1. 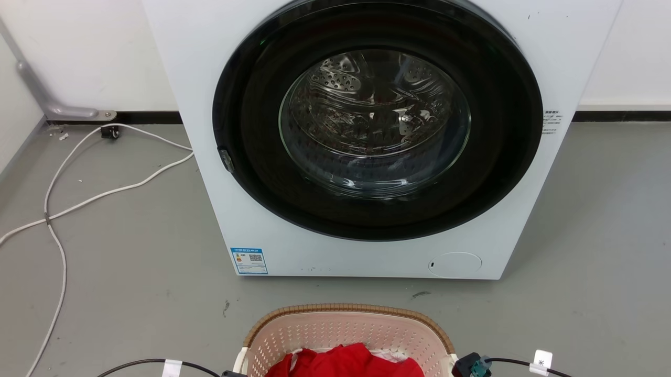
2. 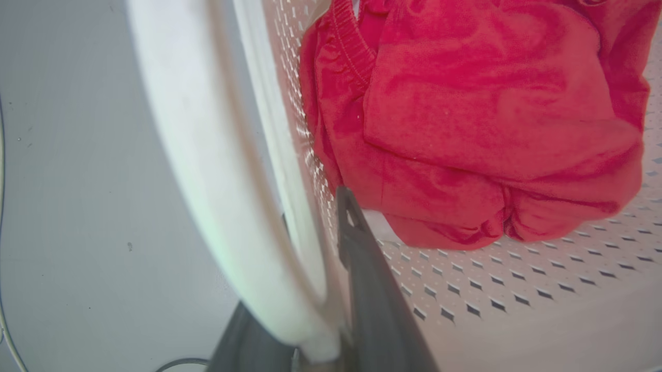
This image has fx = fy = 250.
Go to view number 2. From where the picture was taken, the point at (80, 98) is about 17.7 inches away.
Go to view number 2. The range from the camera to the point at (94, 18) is 17.9 inches.
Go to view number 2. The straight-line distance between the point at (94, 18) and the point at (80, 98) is 6.1 inches.
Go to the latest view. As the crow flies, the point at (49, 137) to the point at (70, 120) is 2.2 inches.
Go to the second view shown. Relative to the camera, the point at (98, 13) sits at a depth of 17.9 inches.
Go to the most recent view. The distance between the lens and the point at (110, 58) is 17.7 inches.
